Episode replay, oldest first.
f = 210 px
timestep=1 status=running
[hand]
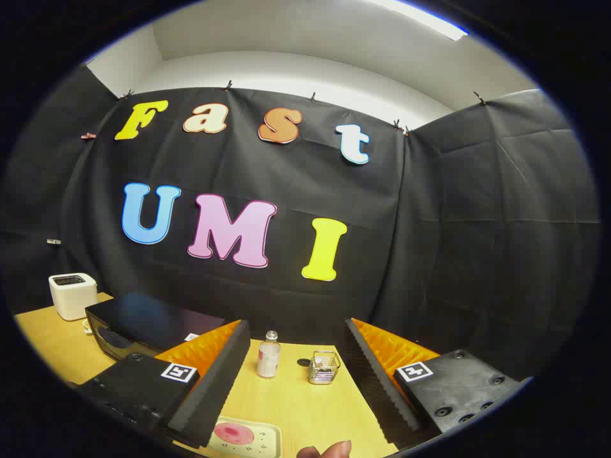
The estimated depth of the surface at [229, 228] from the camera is 84.0 centimetres.
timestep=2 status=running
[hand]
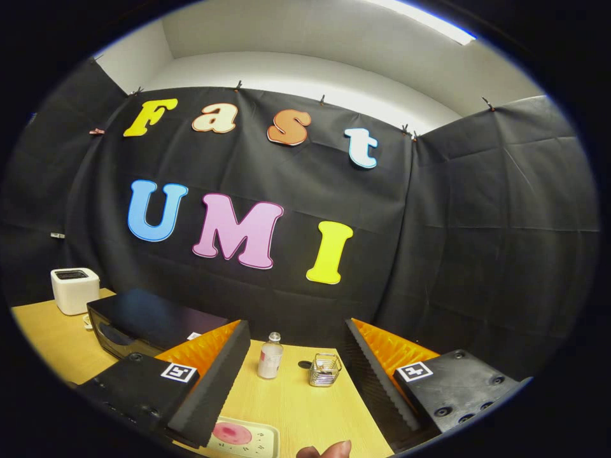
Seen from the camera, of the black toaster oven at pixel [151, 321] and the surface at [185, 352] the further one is the black toaster oven at pixel [151, 321].
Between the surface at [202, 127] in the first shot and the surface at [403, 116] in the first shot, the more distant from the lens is the surface at [403, 116] in the first shot.
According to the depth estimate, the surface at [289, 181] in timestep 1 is 89.4 centimetres from the camera.
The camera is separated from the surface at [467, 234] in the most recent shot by 63.5 centimetres.
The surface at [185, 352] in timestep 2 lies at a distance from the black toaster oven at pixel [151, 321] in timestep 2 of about 44.6 centimetres.
